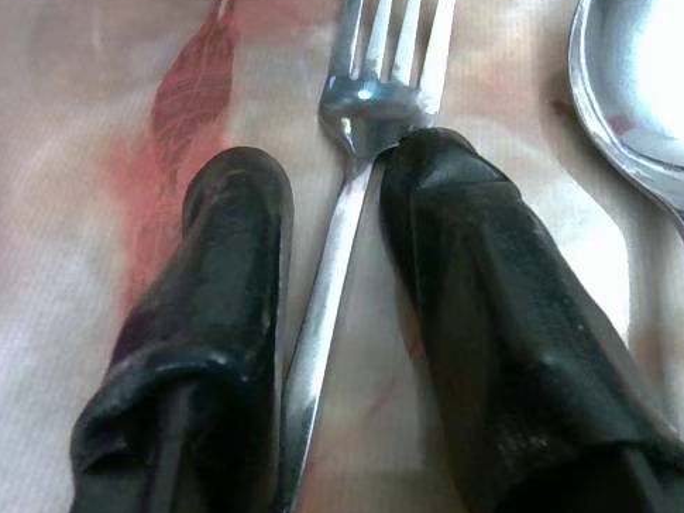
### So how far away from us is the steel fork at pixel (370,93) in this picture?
10.4 cm

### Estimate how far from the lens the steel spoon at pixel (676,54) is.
10.4 cm

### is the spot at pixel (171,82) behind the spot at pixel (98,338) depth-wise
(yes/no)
Yes

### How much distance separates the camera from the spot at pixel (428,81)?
10.9 cm

